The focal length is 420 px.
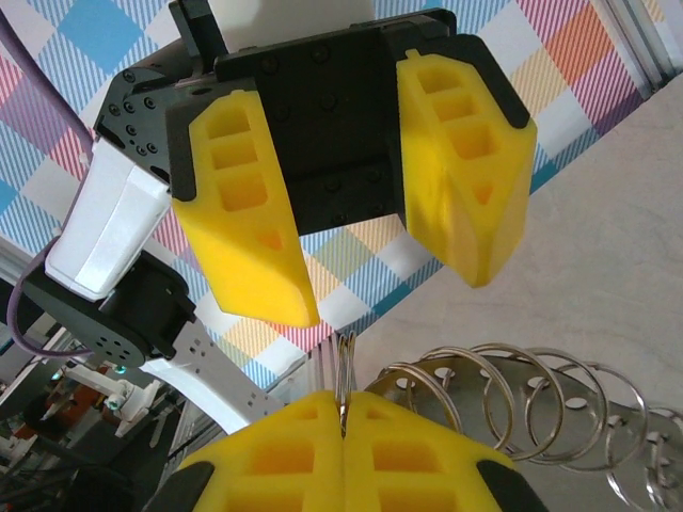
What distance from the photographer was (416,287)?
76.5 cm

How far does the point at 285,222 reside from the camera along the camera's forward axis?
0.092m

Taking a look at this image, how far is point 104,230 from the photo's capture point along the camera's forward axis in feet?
1.005

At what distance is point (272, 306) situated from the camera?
9.3cm

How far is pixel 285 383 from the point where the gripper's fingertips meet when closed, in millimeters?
835

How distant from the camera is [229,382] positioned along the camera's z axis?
1.585 ft

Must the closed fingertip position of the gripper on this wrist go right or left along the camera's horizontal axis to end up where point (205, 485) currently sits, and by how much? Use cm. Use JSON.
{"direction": "left", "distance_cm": 2.0}

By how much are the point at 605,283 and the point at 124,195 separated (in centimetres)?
51.2

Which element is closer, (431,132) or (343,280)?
(431,132)

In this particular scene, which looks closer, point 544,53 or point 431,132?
point 431,132

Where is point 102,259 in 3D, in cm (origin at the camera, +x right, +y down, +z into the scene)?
(-18.5, 0.2, 33.0)

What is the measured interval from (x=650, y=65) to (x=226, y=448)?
0.875 m

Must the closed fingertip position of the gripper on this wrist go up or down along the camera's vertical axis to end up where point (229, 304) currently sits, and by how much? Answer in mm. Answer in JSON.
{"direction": "up", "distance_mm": 23}

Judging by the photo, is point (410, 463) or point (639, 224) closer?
point (410, 463)

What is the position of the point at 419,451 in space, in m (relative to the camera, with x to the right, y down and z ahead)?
(0.014, 0.033, 0.072)

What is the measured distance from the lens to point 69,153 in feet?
2.238

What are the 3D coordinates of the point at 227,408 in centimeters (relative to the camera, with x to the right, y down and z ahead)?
(-12.4, 17.2, 47.7)

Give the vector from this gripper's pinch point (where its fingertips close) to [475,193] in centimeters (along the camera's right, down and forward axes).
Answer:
(2.9, -4.9, 0.0)

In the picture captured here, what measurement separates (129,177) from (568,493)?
1.427 feet

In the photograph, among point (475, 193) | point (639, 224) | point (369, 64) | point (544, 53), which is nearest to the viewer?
point (475, 193)

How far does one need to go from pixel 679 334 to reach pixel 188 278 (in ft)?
2.386

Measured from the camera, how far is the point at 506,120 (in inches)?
4.03

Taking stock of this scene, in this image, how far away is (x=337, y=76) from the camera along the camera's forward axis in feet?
0.445

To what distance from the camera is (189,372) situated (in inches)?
17.01

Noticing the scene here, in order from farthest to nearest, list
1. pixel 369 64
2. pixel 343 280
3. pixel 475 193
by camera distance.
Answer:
pixel 343 280 > pixel 369 64 > pixel 475 193

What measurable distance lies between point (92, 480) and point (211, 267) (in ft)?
11.526

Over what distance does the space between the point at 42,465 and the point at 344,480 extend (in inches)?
148.61
